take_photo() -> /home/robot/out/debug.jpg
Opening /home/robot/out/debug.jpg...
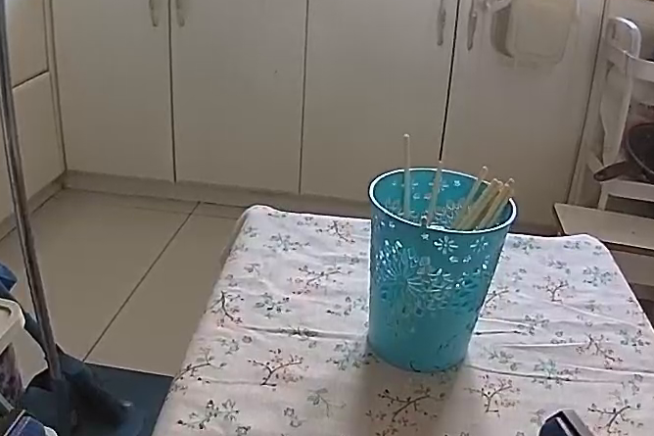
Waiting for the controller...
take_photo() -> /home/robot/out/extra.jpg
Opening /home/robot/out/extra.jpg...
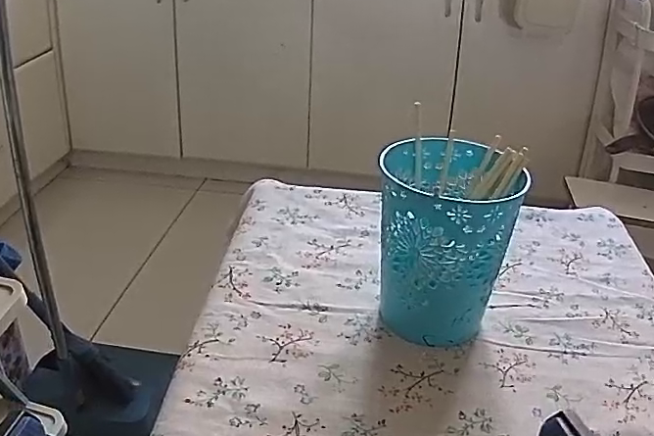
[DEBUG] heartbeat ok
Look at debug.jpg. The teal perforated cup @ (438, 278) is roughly 11.3 cm across.
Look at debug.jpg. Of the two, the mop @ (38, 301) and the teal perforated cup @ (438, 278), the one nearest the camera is the teal perforated cup.
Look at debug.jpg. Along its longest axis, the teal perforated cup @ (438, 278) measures 19.5 cm.
